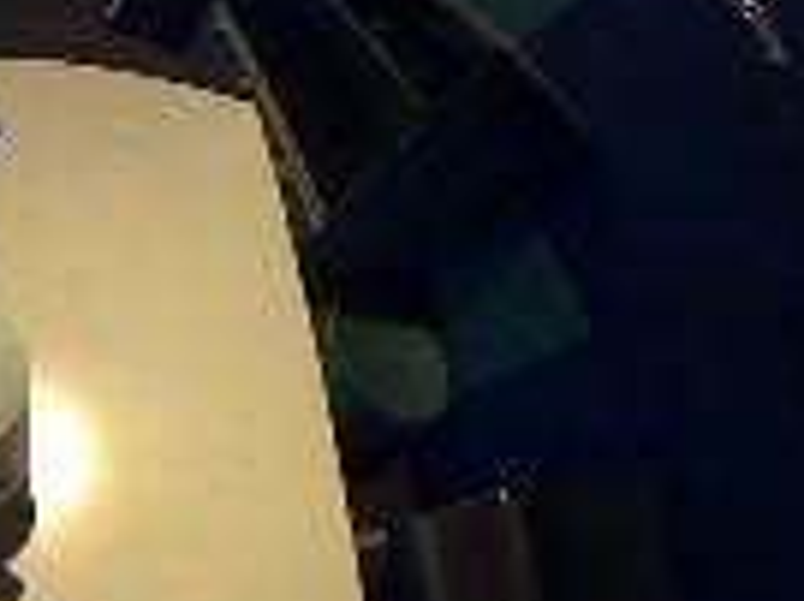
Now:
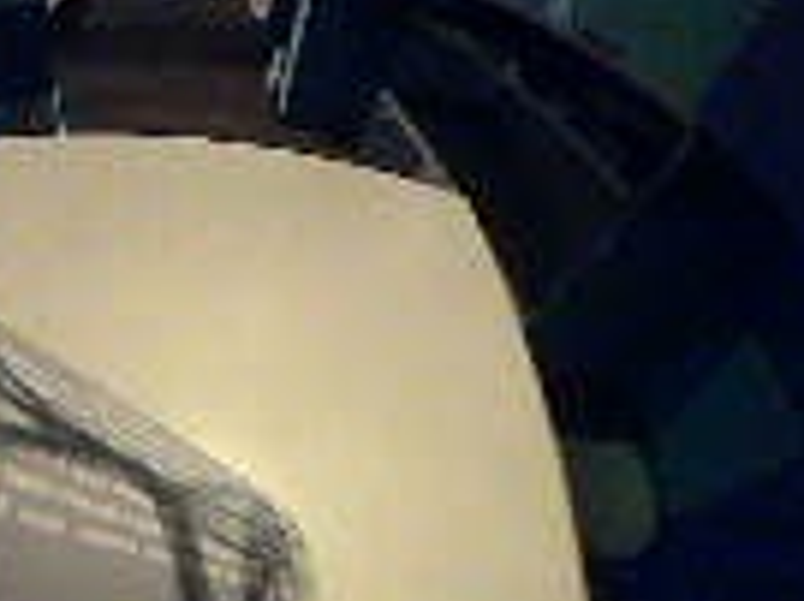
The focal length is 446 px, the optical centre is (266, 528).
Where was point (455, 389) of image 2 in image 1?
[218, 260]
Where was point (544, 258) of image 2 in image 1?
[344, 161]
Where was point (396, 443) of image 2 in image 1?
[165, 300]
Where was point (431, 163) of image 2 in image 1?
[253, 72]
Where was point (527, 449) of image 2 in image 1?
[278, 304]
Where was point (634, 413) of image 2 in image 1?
[432, 301]
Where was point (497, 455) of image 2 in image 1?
[251, 308]
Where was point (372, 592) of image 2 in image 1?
[148, 404]
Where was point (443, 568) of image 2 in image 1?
[204, 387]
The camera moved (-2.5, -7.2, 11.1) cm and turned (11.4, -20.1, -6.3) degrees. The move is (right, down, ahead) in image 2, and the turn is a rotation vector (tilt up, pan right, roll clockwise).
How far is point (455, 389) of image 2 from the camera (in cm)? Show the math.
Match in image 1: (218, 260)
Lens distortion: too large to triangulate
Depth ≈ 35.1 cm
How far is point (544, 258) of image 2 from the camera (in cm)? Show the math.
Match in image 1: (344, 161)
Lens distortion: too large to triangulate
Depth ≈ 83.5 cm
